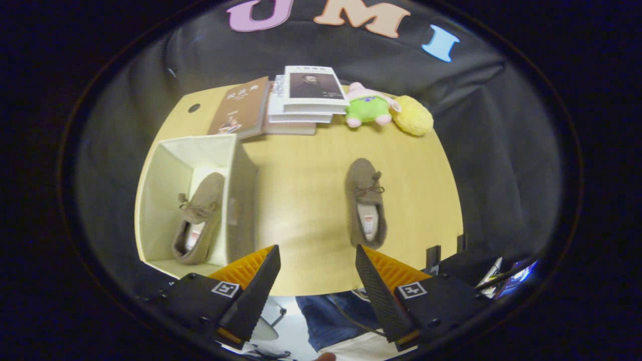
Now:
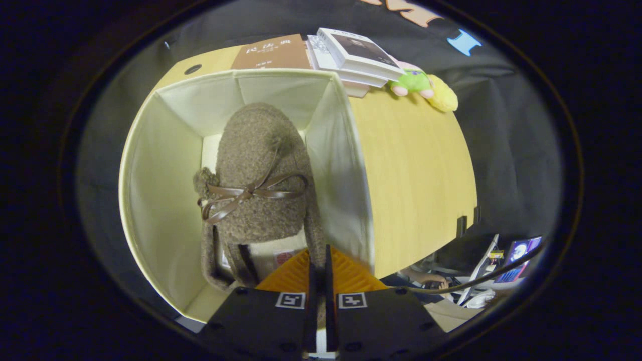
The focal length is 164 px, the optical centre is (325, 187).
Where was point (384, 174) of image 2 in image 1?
[321, 203]
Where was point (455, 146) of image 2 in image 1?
[430, 171]
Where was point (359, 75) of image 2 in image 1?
[303, 115]
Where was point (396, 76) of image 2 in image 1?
[342, 109]
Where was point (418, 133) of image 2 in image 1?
[373, 162]
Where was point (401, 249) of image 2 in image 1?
[337, 274]
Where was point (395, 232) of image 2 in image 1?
[329, 257]
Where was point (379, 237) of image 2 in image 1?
[310, 259]
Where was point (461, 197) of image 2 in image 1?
[435, 226]
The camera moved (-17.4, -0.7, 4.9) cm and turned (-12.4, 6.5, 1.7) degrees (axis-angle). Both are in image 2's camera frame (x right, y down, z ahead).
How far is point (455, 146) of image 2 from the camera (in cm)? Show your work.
Match in image 1: (430, 171)
Lens distortion: too large to triangulate
Estimated depth ~ 44.5 cm
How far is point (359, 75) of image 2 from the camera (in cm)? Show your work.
Match in image 1: (303, 115)
Lens distortion: too large to triangulate
Estimated depth ~ 26.5 cm
